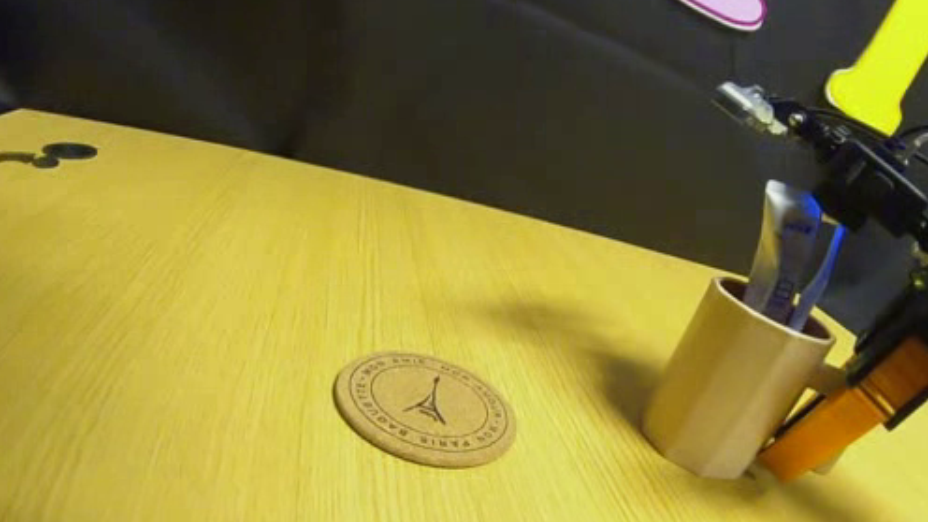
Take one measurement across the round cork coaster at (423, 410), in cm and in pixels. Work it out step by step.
Actual span ≈ 9.3 cm
Edges: (335, 381), (513, 440)
Apparent span = √((513 - 335)² + (440 - 381)²) = 188 px
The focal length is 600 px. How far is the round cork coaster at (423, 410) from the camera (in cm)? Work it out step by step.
Distance from the camera = focal length × actual span / apparent span = 600 × 9.3 / 188 = 29.7 cm
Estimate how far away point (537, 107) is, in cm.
60.2
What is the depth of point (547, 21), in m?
0.536
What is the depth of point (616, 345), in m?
0.451
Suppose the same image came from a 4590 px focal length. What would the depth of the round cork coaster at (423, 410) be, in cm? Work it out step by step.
Distance from the camera = focal length × actual span / apparent span = 4590 × 9.3 / 188 = 227.1 cm
